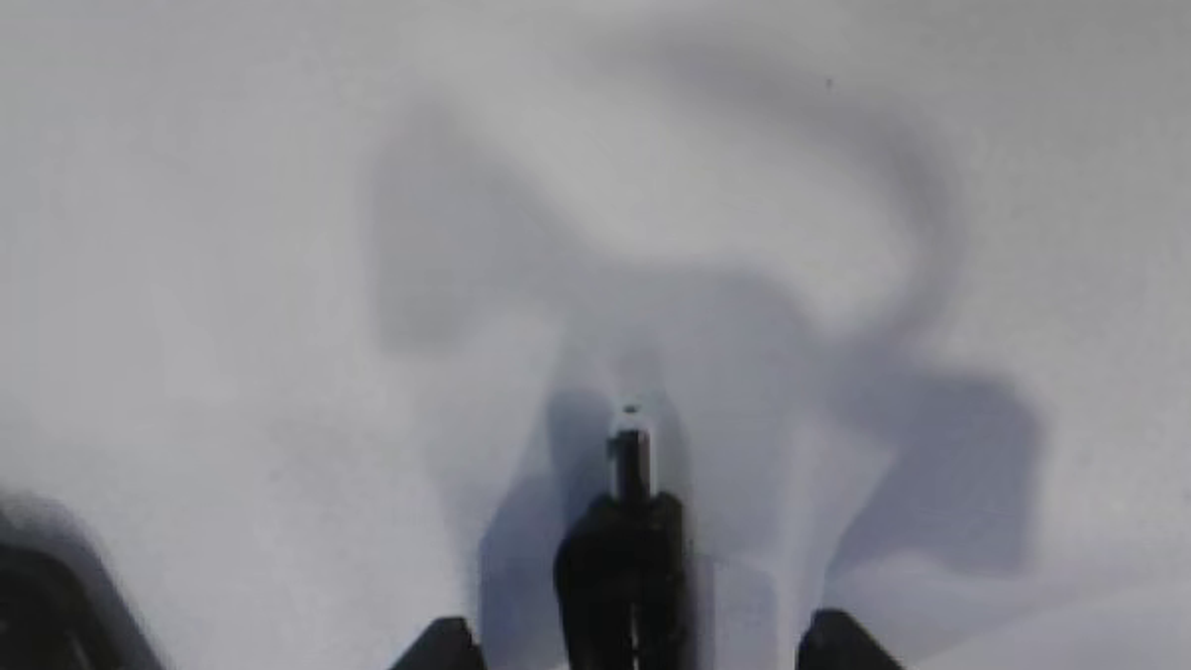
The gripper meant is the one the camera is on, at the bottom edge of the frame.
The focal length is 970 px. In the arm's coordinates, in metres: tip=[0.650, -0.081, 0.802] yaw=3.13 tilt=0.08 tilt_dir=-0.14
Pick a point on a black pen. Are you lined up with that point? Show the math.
Black pen: at (623, 556)
Where the gripper would land: (628, 641)
Offset right in the image ≈ 0.000 m
Offset up in the image ≈ 0.013 m
Image right, in the arm's axes = (cos(yaw), sin(yaw)) = (cos(3.13), sin(3.13)) = (-1.000, 0.012)
Image up, in the arm's axes = (-sin(yaw), cos(yaw)) = (-0.012, -1.000)
Move = offset right × image right + offset up × image up = 0.000 × (-1.000, 0.012) + 0.013 × (-0.012, -1.000) = (0.000, -0.013) m
Target = tip + move = (0.650, -0.081) + (0.000, -0.013) = (0.650, -0.094) m
Length of the move = √(0.000² + (-0.013)²) = 0.013 m
Lined up (within 0.02 m)? 0.013 < 0.02, so yes
